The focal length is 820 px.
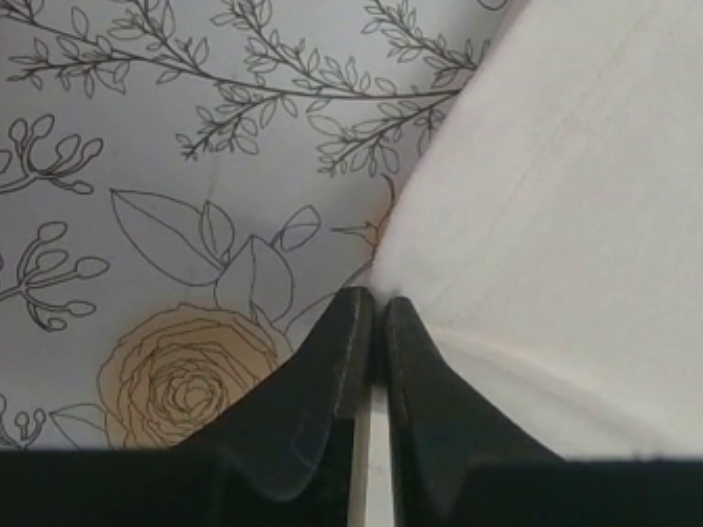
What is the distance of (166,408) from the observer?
16.7 cm

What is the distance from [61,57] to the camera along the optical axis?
146mm

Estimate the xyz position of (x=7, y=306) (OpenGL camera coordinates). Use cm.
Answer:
(-6.4, -0.8, -15.7)

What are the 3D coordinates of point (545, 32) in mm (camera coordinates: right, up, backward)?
(35, 42, -144)

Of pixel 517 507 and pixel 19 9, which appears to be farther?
pixel 19 9

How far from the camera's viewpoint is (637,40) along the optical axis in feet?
0.480

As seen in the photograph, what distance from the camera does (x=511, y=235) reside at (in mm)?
153

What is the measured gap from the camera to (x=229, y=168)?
0.510ft

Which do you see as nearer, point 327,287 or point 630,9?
point 630,9

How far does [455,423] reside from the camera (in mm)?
86

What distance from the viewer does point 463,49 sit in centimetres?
15.6

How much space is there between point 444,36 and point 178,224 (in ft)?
0.204

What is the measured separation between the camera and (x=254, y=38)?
15.0cm

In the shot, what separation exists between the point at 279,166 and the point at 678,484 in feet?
0.427

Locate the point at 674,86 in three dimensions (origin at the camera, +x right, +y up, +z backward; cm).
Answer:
(6.1, 3.3, -15.0)

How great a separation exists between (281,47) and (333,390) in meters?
0.077

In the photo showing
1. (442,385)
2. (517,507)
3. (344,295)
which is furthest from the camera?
(344,295)

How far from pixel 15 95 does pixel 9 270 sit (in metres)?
0.033

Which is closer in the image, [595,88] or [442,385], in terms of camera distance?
[442,385]

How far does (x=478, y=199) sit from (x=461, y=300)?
0.020 metres

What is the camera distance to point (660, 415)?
17.2 cm

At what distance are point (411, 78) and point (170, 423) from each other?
84mm

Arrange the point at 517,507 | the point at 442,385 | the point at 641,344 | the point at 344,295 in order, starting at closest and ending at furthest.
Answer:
the point at 517,507
the point at 442,385
the point at 344,295
the point at 641,344
